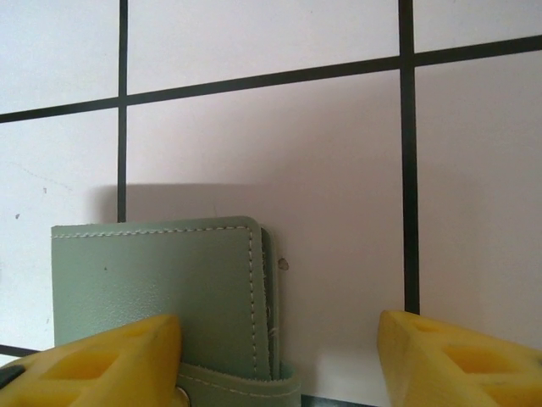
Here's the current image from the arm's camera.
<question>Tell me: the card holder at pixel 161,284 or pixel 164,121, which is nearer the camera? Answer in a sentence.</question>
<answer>Of the card holder at pixel 161,284 and pixel 164,121, the shallower in depth is the card holder at pixel 161,284.</answer>
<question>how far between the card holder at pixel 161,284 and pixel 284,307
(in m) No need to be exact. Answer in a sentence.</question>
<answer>The 3D distance between the card holder at pixel 161,284 and pixel 284,307 comes to 0.04 meters.</answer>
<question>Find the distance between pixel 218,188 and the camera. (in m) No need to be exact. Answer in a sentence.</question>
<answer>Pixel 218,188 has a depth from the camera of 0.11 meters.</answer>
